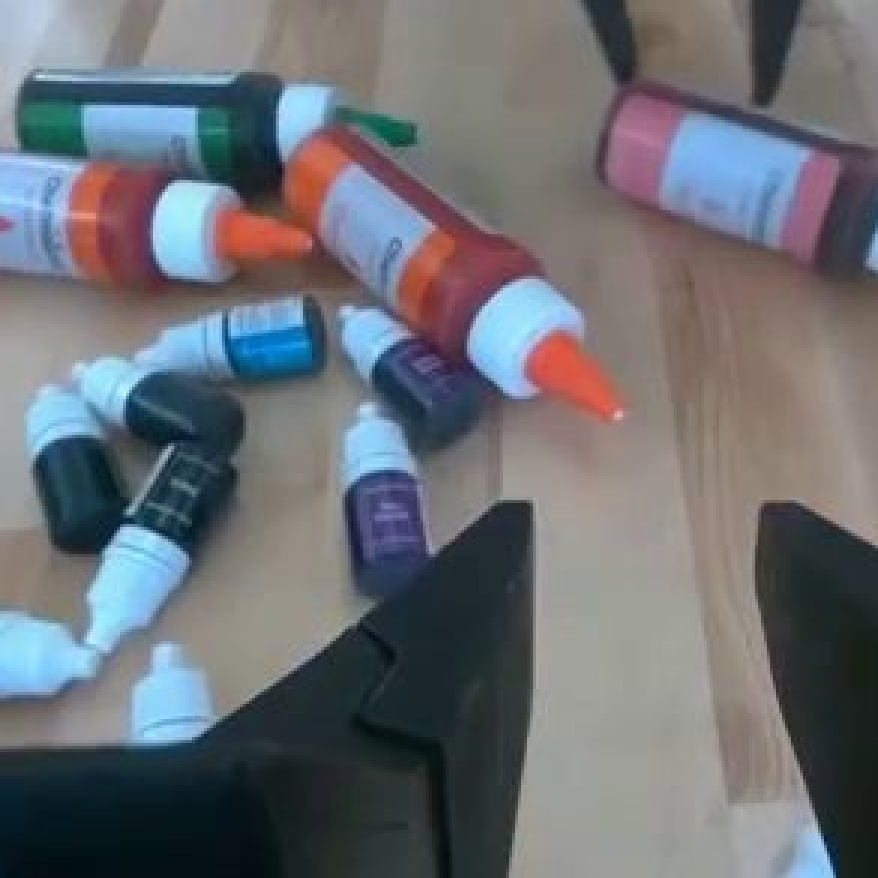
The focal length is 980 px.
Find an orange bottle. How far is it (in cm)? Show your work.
Position in the image: (115, 226)
Opposite edges: (91, 280), (106, 167)
Span in pixels = √((106 − 91)² + (280 − 167)²) = 114 px
Actual span ≈ 3.1 cm
Depth = focal length × actual span / span in pixels = 980 × 3.1 / 114 = 26.6 cm
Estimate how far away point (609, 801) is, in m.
0.190
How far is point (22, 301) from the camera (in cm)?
28.3
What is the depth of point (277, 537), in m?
0.230
